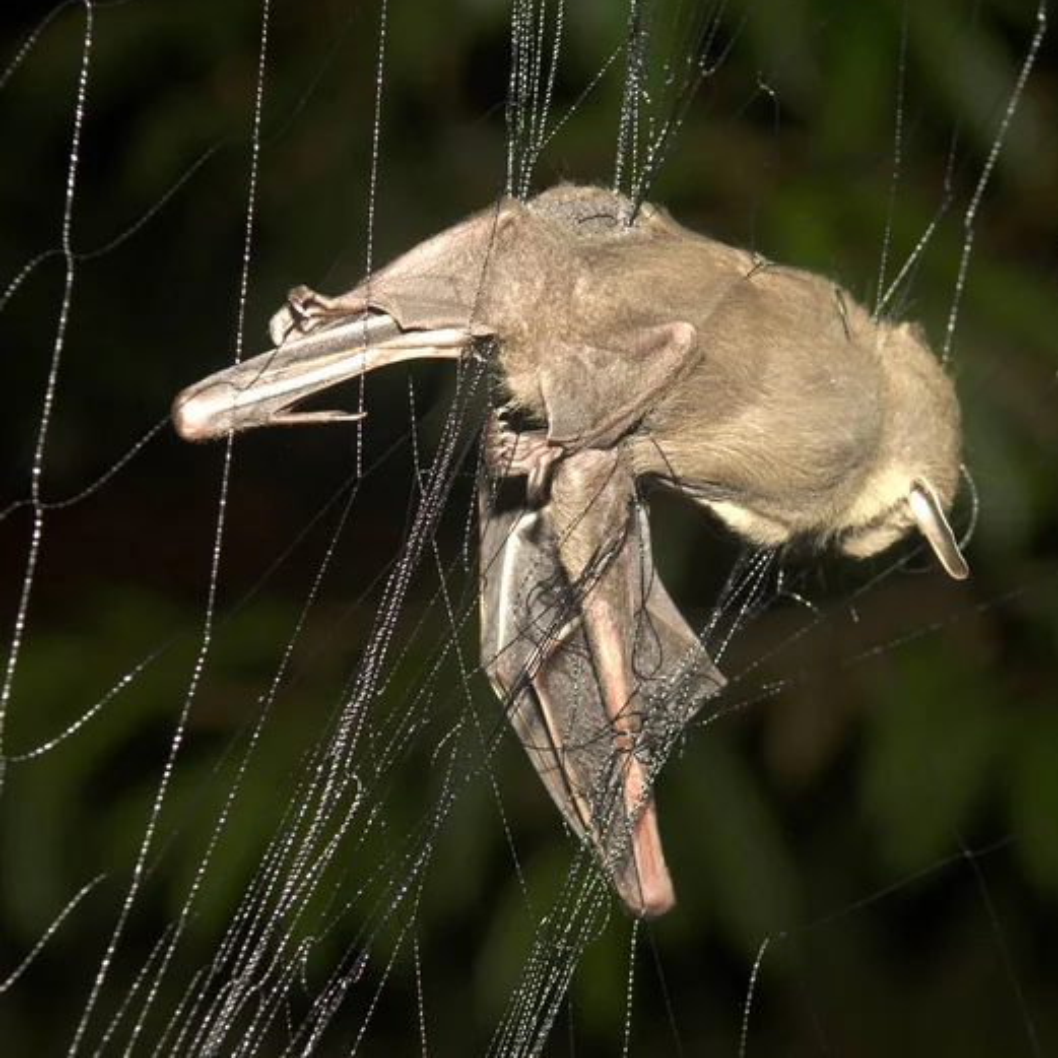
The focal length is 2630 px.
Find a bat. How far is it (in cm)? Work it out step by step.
Position in the image: (618, 423)
Edge pixels: (380, 271), (965, 575)
Span in pixels = √((965 − 380)² + (575 − 271)²) = 659 px
Real span ≈ 8.5 cm
Depth = focal length × real span / span in pixels = 2630 × 8.5 / 659 = 33.9 cm
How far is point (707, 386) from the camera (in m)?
0.331
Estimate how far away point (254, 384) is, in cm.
30.7
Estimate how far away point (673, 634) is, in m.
0.375
